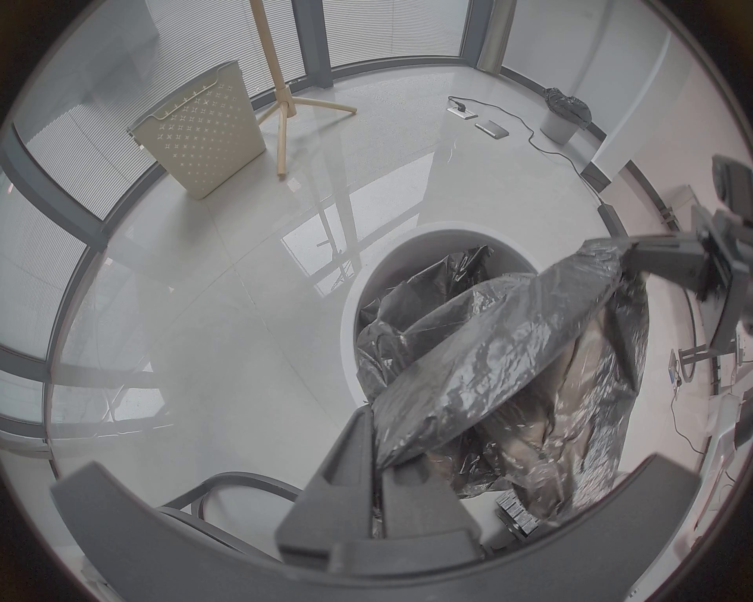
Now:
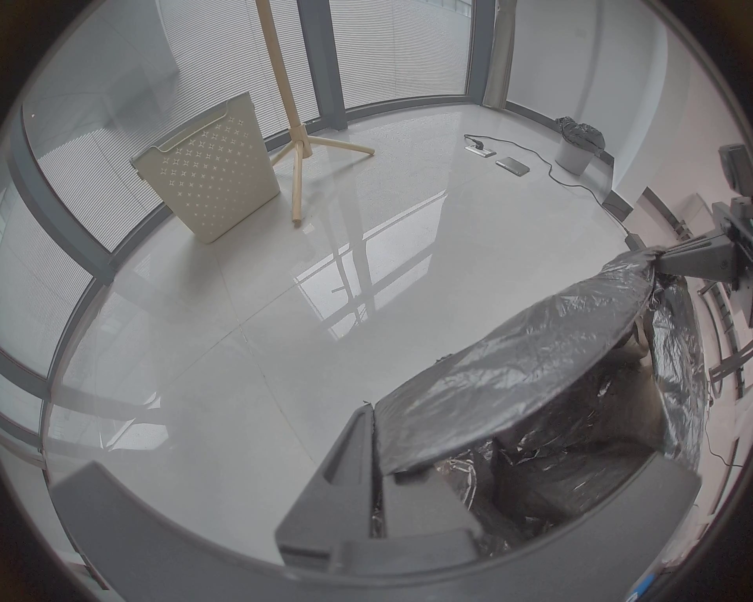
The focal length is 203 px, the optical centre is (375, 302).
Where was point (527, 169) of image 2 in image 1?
[506, 134]
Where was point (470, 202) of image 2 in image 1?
[441, 159]
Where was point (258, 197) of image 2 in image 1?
[246, 155]
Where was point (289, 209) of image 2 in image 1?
[274, 164]
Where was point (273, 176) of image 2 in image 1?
[259, 135]
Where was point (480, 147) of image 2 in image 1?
[462, 109]
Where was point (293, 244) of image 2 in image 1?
[278, 195]
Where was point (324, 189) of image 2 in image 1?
[307, 146]
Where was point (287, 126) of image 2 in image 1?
[272, 86]
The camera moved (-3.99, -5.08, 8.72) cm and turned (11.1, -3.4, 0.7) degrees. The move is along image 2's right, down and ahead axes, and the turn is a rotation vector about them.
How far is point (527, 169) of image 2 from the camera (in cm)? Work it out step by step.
Match in image 1: (506, 134)
Lens distortion: too large to triangulate
Estimated depth ≈ 64.6 cm
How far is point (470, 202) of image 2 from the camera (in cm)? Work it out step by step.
Match in image 1: (441, 159)
Lens distortion: too large to triangulate
Estimated depth ≈ 53.9 cm
